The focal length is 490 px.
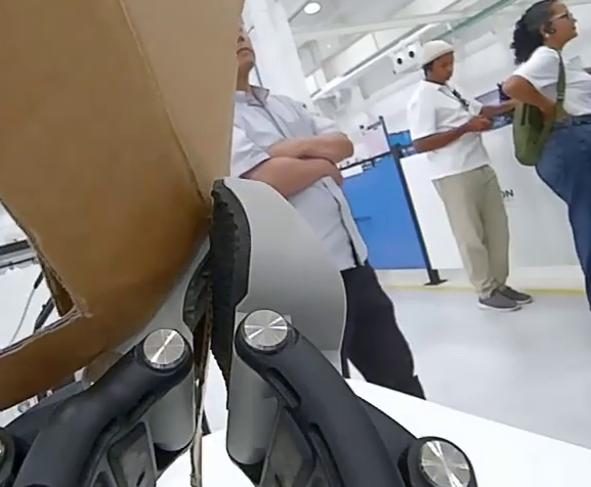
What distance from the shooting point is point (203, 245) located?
0.116 metres

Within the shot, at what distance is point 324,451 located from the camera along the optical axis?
0.245ft

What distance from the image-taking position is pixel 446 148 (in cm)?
306.8

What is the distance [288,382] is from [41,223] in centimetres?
4.9

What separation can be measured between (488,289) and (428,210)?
0.858 metres

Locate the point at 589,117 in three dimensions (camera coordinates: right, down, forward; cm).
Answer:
(144.6, -62.0, 255.9)

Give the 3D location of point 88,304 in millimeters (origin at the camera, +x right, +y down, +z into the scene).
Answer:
(-40, 12, 93)

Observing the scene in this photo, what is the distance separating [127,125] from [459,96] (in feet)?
10.820

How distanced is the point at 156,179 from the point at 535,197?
3.740 m

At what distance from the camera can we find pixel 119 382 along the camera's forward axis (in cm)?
7.9

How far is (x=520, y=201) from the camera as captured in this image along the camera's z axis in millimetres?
3553

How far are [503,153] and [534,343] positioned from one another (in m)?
1.434

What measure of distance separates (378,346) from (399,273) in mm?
3259

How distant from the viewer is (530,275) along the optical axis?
362.3 centimetres

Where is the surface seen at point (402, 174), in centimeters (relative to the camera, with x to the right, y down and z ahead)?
(80.2, -52.7, 401.2)

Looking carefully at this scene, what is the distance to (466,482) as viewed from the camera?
7.4cm

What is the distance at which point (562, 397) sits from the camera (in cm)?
197.2

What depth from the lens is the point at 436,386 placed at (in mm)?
2343
